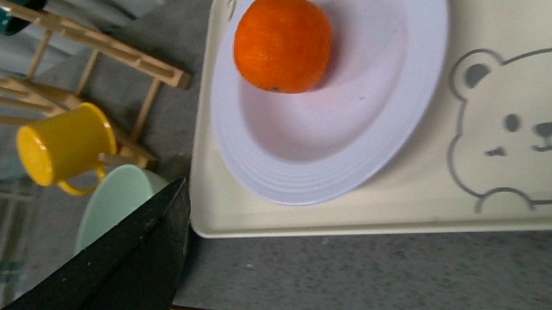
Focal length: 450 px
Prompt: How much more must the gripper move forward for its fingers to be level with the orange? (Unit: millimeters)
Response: 212 mm

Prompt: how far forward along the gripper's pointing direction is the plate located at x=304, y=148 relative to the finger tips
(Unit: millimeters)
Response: 196 mm

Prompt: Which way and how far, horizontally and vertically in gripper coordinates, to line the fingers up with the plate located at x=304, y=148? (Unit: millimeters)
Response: Left: 25 mm, down: 139 mm

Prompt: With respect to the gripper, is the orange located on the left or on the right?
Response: Left

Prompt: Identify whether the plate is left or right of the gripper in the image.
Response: Left

